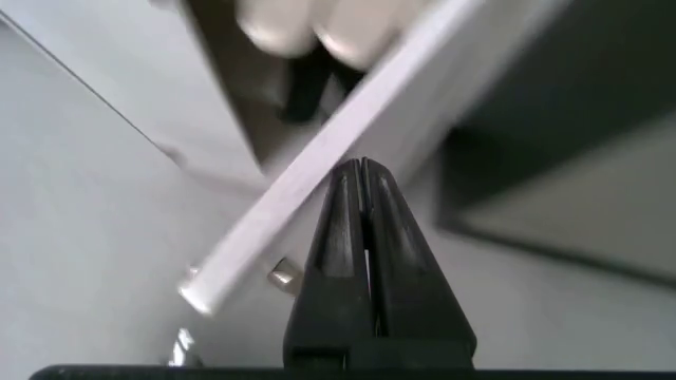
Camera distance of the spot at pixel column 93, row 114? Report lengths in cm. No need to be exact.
From the viewpoint of this photo, the spot at pixel column 93, row 114 is 102 centimeters away.

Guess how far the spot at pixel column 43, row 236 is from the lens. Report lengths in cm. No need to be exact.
In this image, the depth of the spot at pixel column 43, row 236 is roughly 91 centimeters.

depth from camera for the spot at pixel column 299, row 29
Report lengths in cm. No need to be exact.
The camera sees the spot at pixel column 299, row 29 at a depth of 40 centimeters.

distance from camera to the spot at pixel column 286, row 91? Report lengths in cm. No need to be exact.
Seen from the camera, the spot at pixel column 286, row 91 lies at a depth of 62 centimeters.

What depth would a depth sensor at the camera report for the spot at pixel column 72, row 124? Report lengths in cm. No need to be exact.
From the viewpoint of this photo, the spot at pixel column 72, row 124 is 101 centimeters away.

